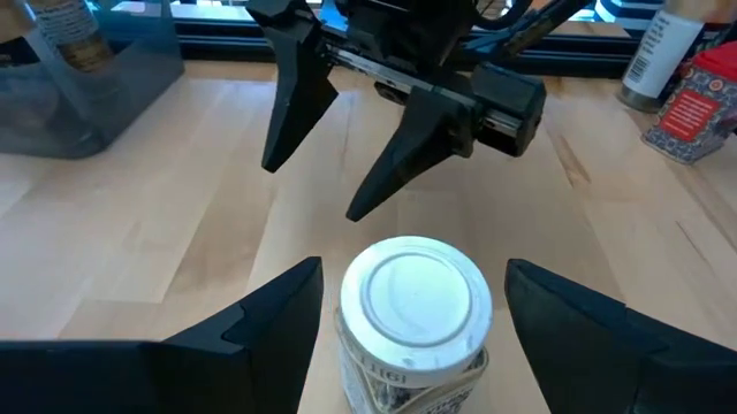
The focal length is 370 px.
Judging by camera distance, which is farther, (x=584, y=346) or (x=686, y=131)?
(x=686, y=131)

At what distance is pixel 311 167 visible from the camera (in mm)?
308

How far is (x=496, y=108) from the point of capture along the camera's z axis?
0.587ft

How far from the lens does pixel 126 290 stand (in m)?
0.226

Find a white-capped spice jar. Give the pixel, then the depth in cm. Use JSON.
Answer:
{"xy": [416, 301], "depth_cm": 10.7}

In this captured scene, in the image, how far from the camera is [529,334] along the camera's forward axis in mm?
92

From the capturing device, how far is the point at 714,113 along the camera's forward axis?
291 millimetres

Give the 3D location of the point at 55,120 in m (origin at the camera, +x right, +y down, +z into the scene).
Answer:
(-0.244, -0.070, 0.284)

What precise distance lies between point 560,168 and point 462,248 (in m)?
0.132

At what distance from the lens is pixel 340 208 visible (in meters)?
0.277

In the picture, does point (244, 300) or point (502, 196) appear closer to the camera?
point (244, 300)

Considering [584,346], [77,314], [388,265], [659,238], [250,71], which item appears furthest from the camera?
[250,71]

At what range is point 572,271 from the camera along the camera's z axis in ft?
0.801

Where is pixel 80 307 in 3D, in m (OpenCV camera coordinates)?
(-0.172, 0.057, 0.216)

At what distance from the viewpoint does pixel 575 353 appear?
0.243 ft

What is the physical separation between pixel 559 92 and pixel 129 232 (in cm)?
42.7

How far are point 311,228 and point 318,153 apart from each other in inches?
3.30

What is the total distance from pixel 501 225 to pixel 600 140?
0.161 m
